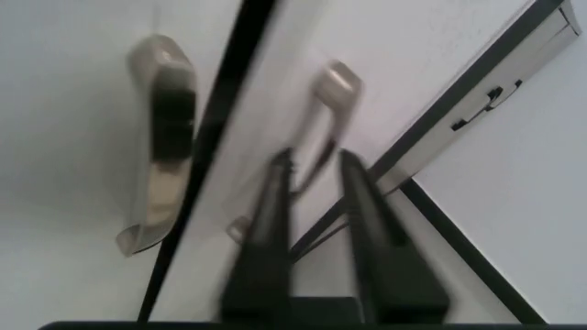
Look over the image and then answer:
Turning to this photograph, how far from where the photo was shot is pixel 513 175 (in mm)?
932

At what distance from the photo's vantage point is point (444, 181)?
1073mm

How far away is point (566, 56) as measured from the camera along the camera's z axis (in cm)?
76.4

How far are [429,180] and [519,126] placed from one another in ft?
1.06

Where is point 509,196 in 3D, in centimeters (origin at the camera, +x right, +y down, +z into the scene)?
(71.1, 8.9, 95.0)

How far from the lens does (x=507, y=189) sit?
95.0 centimetres

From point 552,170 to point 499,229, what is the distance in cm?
23.4

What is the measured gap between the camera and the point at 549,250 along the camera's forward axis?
0.92 metres

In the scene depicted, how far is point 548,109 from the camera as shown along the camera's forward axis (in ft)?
2.70

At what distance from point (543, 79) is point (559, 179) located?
29.6 cm

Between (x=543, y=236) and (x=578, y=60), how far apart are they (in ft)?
1.70

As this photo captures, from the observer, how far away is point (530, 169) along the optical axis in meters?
0.90

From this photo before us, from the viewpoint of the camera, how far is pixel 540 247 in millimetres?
929

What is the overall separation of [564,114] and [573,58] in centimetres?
14.5

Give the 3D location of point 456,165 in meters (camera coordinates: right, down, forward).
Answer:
(0.583, -0.013, 1.035)

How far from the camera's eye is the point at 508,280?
979 millimetres

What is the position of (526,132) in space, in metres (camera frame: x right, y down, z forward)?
(0.706, -0.110, 0.871)

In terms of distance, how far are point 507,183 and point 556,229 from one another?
18.5cm
